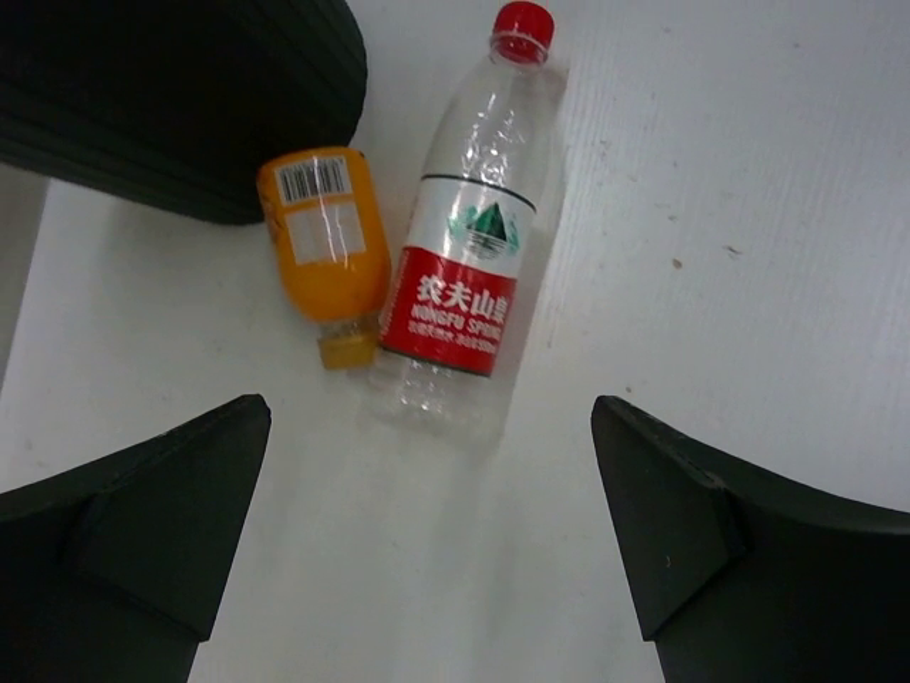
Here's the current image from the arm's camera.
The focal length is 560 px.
Along its longest axis, the orange bottle near column 317, row 195 measures 11.6 cm.
The true width of the orange bottle near column 317, row 195 is 5.8 cm.
